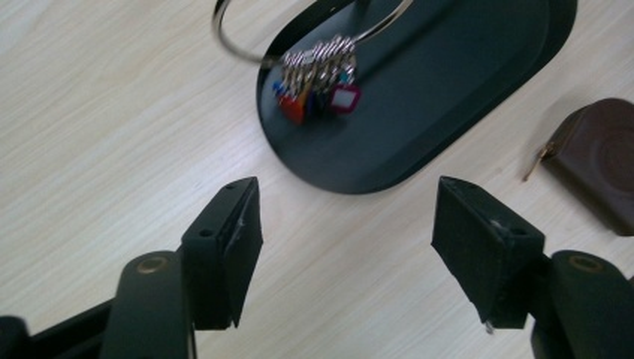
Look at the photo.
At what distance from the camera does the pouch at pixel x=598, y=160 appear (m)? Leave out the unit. 0.268
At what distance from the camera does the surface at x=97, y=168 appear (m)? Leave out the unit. 0.264
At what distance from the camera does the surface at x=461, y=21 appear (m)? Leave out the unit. 0.289
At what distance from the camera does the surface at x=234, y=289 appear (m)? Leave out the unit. 0.076
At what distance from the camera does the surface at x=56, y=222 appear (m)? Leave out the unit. 0.260
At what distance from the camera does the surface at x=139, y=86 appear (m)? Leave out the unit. 0.268
